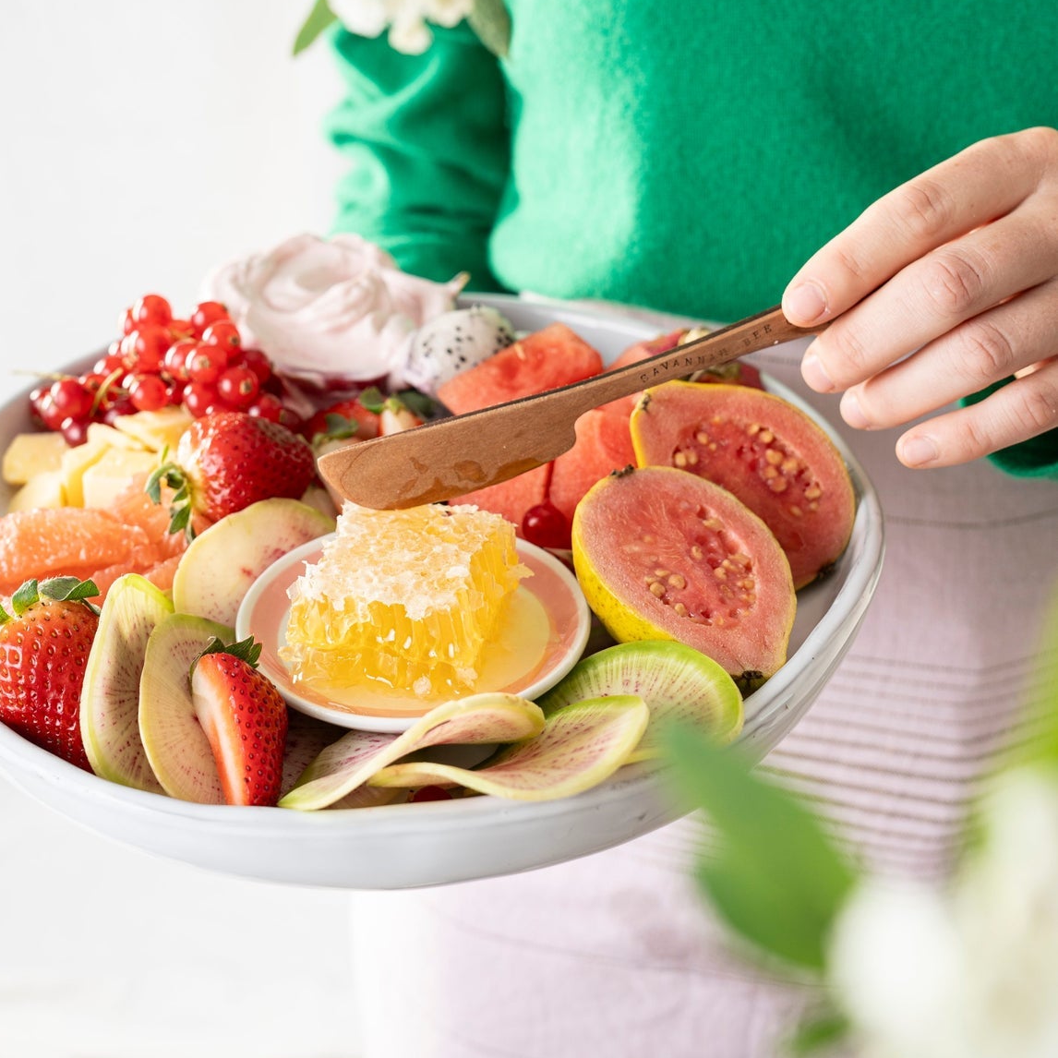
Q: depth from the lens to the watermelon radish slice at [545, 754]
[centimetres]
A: 54.2 centimetres
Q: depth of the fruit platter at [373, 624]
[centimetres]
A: 58.7 centimetres
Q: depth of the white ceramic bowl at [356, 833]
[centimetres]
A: 50.6 centimetres
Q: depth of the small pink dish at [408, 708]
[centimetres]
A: 57.6 centimetres
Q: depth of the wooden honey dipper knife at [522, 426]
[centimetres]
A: 58.4 centimetres
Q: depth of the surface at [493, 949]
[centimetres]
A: 80.6 centimetres
